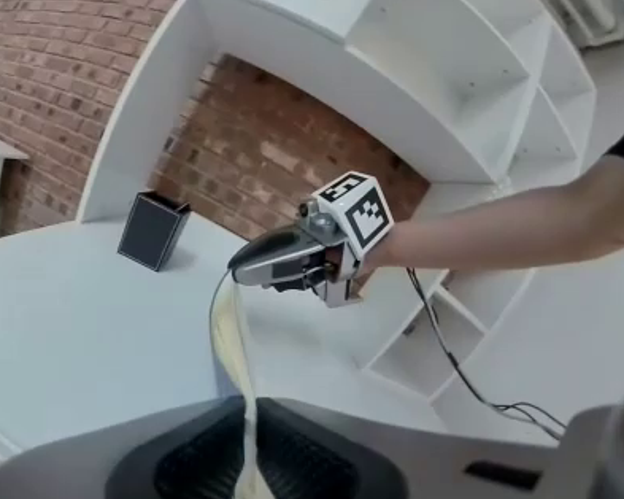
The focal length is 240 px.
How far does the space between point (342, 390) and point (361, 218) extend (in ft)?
1.041

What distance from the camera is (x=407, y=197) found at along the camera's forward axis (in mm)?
785

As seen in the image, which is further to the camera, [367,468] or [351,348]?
[351,348]

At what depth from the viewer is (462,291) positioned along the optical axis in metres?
0.743

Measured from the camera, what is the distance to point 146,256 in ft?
1.175

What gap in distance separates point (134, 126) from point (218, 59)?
38.4 cm

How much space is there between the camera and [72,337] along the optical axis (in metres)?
0.154

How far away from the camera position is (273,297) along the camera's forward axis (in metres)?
0.599

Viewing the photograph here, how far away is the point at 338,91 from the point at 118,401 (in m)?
0.675

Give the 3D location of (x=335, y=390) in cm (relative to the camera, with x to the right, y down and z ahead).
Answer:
(5.1, 24.5, 38.9)

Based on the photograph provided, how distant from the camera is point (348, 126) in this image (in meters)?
0.701

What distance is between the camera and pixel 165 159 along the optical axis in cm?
61.7

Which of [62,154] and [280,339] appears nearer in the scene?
[280,339]

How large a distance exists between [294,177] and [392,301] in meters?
0.435

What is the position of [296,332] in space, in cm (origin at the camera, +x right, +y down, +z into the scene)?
(-3.0, 18.0, 50.0)

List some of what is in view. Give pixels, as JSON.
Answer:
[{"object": "thin cream leaf", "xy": [235, 350]}]

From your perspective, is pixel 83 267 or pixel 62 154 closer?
pixel 83 267

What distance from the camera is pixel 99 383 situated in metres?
0.139
